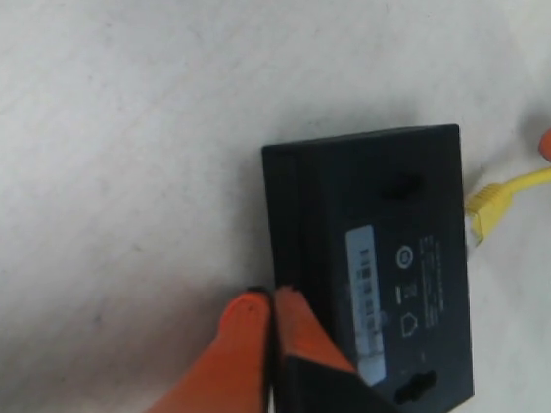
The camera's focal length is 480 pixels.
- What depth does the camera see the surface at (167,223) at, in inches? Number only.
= 4.7
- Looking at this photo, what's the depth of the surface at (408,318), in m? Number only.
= 0.129
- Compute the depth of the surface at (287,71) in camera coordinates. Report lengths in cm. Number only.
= 13.8
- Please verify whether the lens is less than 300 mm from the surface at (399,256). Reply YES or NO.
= YES.
